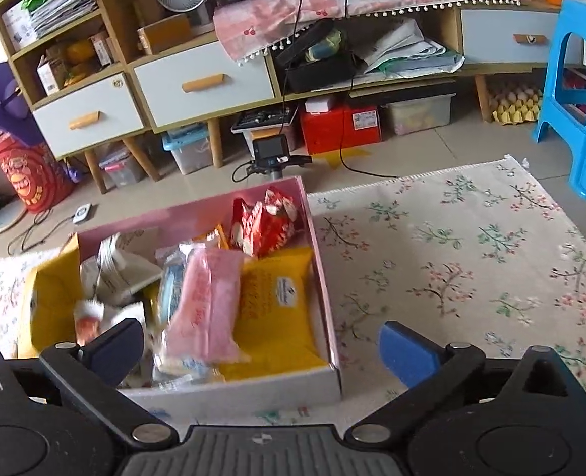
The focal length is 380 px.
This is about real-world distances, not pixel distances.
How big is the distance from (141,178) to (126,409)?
1274 millimetres

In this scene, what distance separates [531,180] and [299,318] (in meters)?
0.287

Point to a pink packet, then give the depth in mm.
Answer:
[207,306], 204 mm

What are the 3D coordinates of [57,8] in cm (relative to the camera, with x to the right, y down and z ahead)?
(-64.0, -64.3, 74.0)

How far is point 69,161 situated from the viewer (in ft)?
3.792

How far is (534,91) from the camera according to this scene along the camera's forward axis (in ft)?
3.446

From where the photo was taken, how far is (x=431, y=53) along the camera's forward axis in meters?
0.887

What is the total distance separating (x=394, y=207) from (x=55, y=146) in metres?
1.137

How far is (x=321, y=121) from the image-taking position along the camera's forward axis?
3.369 feet

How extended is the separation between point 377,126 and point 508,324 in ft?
2.979

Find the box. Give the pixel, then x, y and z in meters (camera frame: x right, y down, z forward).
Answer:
[252, 396], at (-0.022, 0.091, 0.200)

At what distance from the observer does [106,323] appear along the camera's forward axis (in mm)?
220

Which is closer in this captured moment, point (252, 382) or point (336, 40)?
point (252, 382)

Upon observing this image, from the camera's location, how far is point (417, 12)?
3.036 ft

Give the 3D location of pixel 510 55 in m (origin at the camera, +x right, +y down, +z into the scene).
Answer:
(0.649, -0.527, 0.867)

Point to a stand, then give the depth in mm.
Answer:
(272, 149), 906 mm

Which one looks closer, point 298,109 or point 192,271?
point 192,271

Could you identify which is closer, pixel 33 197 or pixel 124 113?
pixel 124 113

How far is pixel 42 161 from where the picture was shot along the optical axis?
45.68 inches

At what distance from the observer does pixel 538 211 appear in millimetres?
305
